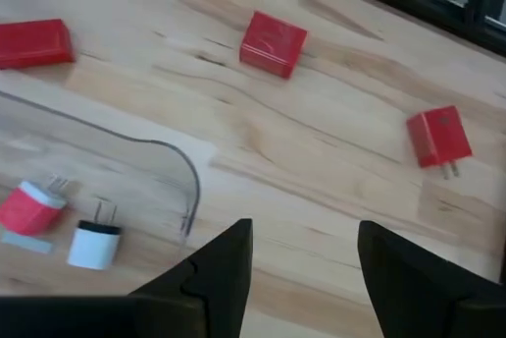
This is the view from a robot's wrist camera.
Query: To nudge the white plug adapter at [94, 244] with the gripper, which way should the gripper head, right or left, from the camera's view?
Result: left
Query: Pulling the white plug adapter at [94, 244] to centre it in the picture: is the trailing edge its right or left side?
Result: left
